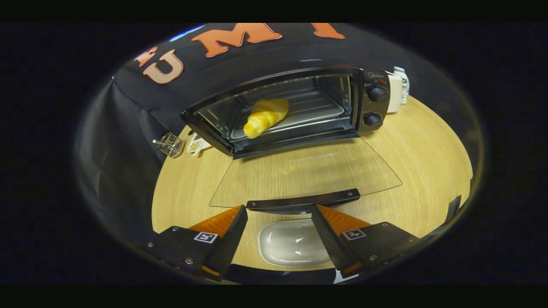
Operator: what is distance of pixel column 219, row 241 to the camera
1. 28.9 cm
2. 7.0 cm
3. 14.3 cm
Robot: 2
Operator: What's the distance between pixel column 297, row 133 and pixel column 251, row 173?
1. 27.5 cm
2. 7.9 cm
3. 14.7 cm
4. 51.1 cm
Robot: 3
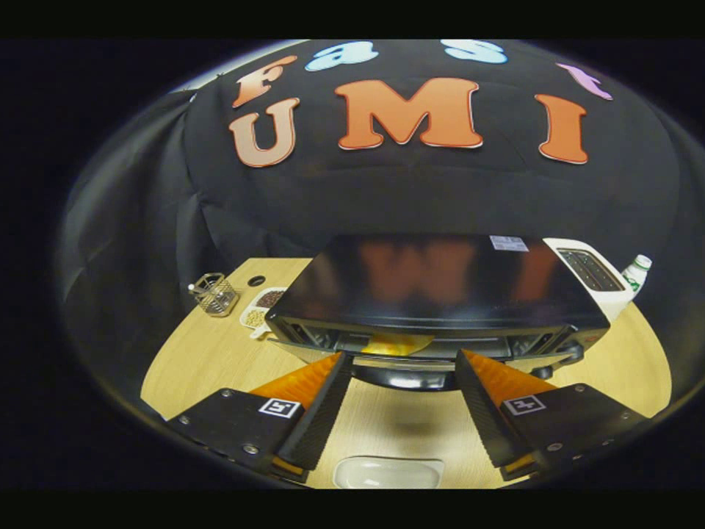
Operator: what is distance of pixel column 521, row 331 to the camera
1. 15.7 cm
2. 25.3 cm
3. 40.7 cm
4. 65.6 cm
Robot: 1
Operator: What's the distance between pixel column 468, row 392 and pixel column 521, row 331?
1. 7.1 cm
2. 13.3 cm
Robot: 2
